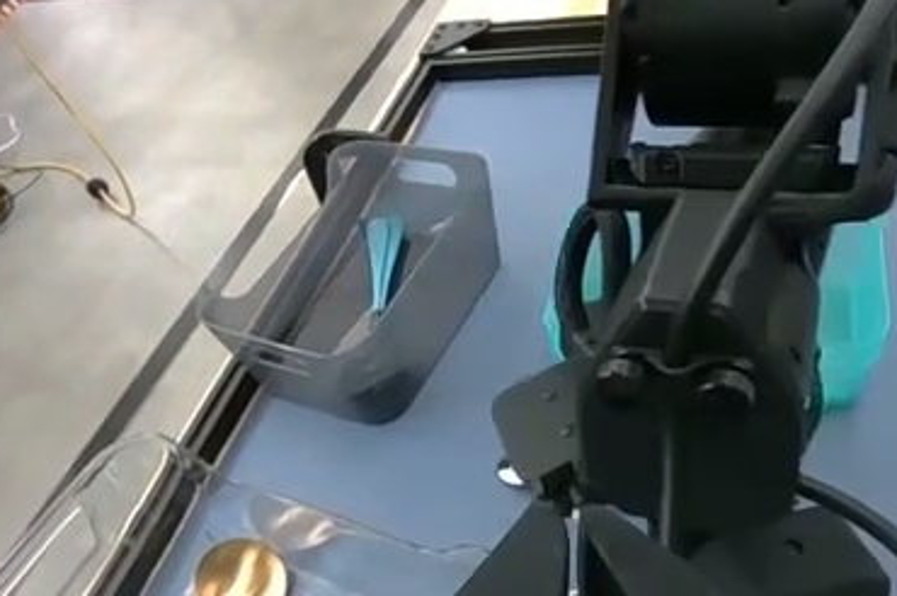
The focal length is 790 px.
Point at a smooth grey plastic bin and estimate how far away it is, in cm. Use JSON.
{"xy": [333, 359], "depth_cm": 46.6}
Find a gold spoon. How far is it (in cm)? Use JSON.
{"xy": [241, 572], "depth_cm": 45.0}
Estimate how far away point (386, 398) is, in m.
0.508
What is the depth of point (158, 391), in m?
1.883
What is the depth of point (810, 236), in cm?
21.0
